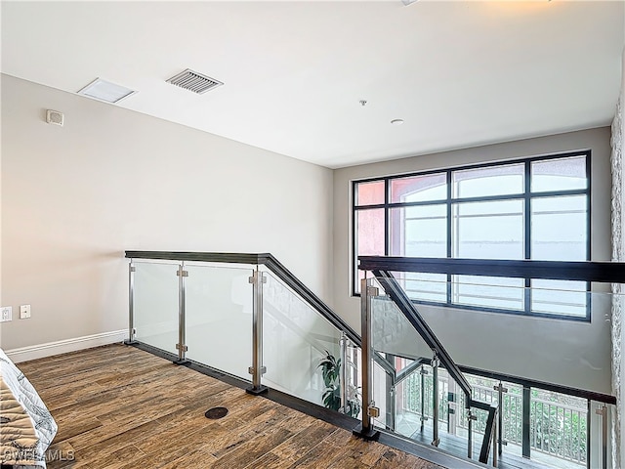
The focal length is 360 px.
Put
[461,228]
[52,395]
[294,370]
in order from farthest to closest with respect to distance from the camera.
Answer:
[461,228], [294,370], [52,395]

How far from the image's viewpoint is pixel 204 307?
11.1 feet

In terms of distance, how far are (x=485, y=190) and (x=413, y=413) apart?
13.3ft

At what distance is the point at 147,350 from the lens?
144 inches

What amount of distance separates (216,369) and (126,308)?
1596mm

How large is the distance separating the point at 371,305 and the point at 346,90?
232cm

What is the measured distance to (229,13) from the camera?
7.86 ft

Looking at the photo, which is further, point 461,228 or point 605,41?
point 461,228

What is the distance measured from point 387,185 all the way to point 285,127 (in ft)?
8.76

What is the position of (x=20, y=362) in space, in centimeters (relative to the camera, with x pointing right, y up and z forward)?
(-266, -116, 326)

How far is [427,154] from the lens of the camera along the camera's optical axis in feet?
19.8

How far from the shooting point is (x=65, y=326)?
358cm

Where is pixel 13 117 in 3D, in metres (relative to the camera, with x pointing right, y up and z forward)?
(-2.74, 1.07, 3.28)

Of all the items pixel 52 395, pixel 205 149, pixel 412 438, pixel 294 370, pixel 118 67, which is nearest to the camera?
pixel 412 438

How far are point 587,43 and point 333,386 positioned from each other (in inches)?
159

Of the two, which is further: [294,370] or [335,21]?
[294,370]

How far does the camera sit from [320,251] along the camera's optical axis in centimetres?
697

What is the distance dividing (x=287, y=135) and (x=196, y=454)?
13.3ft

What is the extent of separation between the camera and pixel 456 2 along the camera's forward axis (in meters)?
2.29

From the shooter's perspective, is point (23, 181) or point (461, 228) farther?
point (461, 228)

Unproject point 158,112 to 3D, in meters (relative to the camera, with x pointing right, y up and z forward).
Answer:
(-1.80, 1.42, 4.19)

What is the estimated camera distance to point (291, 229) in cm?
634

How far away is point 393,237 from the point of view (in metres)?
6.61
